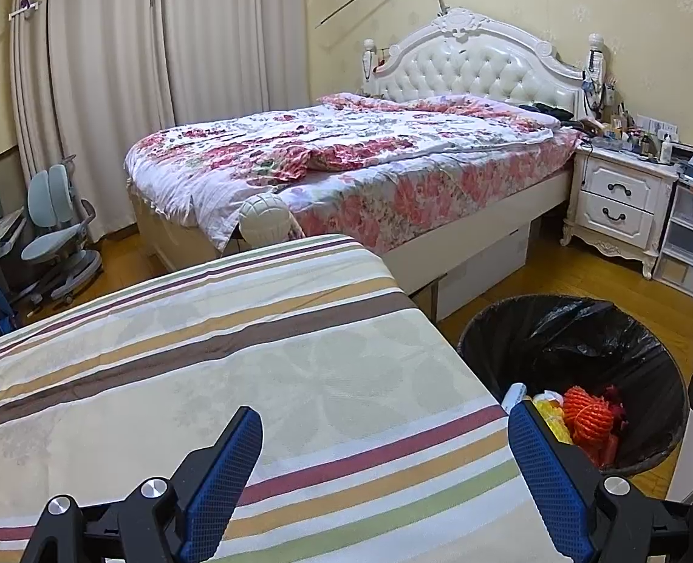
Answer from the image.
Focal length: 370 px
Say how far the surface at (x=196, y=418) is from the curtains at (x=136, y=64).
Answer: 287.8 centimetres
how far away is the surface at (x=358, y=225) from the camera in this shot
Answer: 80.8 centimetres
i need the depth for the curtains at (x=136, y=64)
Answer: 205.4 centimetres
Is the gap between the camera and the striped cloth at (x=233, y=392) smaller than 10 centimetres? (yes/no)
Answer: No
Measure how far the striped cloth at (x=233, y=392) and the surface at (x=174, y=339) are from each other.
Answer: 10.1 centimetres
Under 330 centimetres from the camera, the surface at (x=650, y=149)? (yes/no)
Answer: Yes
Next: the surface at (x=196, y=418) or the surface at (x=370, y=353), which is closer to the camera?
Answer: The surface at (x=196, y=418)
